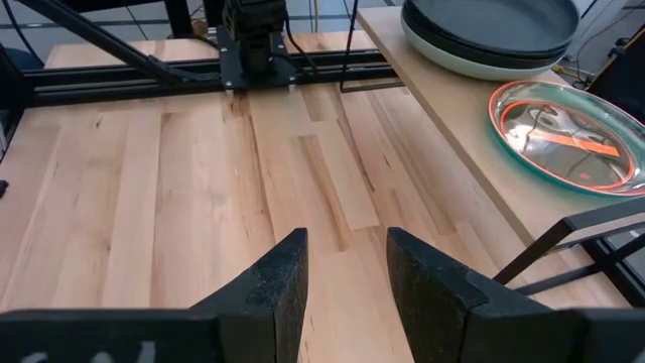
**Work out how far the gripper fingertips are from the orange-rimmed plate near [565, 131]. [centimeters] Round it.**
Looks like 33 cm.

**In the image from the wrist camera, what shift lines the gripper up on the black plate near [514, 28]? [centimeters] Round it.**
Approximately 22 cm to the right and 9 cm up.

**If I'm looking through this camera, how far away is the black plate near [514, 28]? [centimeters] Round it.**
Approximately 38 cm.

